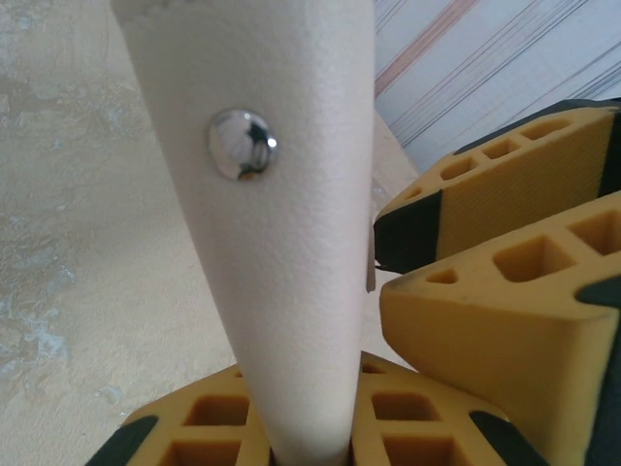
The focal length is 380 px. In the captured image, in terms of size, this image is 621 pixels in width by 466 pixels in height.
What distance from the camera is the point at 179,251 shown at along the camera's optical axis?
0.288 m

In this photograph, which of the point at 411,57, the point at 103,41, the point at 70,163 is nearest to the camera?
the point at 70,163

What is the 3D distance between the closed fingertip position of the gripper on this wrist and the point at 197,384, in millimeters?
29

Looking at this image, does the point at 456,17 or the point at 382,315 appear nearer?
the point at 382,315

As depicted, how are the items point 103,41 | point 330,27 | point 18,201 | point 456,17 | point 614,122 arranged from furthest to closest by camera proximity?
point 456,17 → point 103,41 → point 18,201 → point 614,122 → point 330,27

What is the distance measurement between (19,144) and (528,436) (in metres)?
0.312

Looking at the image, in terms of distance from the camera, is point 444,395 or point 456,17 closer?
point 444,395

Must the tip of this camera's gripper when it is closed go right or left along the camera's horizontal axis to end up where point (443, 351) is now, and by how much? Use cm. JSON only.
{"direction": "right", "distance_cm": 2.5}

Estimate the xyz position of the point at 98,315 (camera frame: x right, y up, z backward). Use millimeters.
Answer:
(-129, -52, -232)

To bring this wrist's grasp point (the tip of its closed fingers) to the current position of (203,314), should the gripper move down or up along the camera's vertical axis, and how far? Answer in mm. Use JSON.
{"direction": "down", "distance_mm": 27}

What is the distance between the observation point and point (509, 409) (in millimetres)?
62

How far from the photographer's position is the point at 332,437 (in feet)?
0.165

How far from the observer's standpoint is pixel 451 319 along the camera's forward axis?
65 mm

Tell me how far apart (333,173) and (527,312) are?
37 millimetres

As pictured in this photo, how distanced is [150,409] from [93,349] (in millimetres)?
187

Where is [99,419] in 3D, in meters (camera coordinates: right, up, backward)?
(-0.114, -0.105, -0.207)

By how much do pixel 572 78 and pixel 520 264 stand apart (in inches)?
24.90

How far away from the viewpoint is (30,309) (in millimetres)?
211

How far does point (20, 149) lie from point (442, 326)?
0.959 ft

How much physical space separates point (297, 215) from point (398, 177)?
56.7 cm

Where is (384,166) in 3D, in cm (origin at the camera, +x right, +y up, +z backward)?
(11.8, 9.6, -57.0)

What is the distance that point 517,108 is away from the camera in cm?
59.3

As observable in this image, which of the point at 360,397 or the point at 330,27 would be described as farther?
the point at 360,397

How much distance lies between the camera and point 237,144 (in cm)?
3.4

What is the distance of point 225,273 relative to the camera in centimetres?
4.1

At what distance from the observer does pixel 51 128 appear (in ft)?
0.888

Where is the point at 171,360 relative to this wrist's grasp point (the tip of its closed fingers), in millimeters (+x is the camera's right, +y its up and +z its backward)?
(-89, -51, -152)
